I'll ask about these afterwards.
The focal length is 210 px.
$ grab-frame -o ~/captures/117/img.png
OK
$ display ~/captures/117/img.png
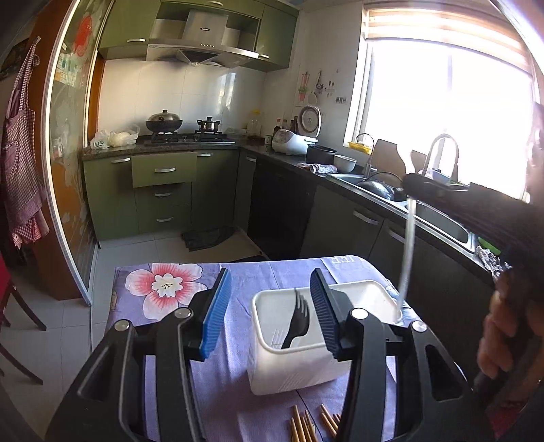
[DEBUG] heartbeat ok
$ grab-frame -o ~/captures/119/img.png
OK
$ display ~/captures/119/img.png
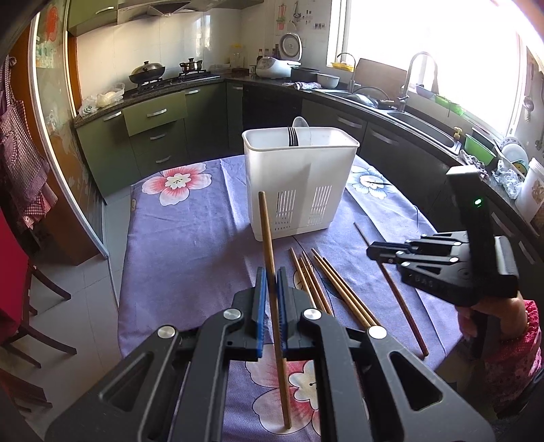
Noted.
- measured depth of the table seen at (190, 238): 32 cm
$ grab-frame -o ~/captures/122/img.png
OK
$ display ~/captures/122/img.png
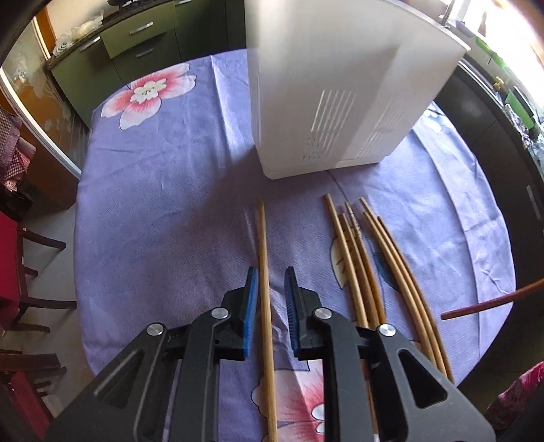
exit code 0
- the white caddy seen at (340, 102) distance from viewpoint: 10 cm
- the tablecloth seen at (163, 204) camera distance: 17 cm
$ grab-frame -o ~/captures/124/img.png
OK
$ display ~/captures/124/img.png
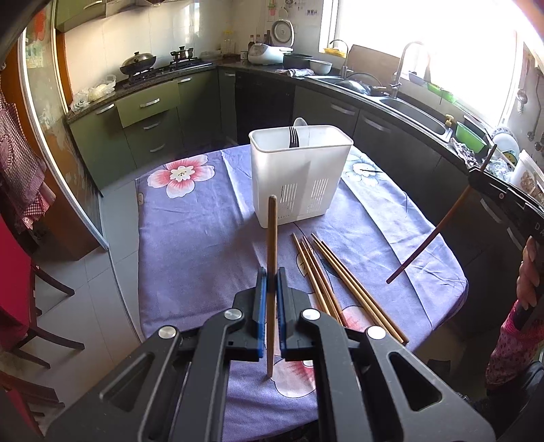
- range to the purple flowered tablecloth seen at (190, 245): 33 cm
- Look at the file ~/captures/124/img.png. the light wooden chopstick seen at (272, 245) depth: 12 cm
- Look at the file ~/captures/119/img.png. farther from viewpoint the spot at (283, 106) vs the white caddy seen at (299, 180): the spot at (283, 106)
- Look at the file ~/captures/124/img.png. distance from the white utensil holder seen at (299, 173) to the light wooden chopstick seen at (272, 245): 19 cm
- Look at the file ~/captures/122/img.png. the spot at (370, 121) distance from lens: 12 cm
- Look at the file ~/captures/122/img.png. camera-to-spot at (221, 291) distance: 15 cm
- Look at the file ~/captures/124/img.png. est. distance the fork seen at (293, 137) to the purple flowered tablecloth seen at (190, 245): 24 cm
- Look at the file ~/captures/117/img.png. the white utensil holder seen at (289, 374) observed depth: 16 cm
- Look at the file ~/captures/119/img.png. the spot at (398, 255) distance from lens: 18 cm
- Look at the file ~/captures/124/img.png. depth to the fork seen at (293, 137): 29 cm
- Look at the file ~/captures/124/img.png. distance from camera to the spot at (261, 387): 20 cm
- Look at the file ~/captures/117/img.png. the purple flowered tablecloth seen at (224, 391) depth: 20 cm
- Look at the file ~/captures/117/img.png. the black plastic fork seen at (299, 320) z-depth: 18 cm
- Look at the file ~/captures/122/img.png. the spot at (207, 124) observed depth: 20 cm
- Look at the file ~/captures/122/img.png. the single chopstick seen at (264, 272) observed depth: 15 cm
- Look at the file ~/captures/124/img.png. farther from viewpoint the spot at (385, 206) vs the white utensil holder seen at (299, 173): the spot at (385, 206)
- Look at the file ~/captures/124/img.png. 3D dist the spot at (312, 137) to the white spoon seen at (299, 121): 4 cm
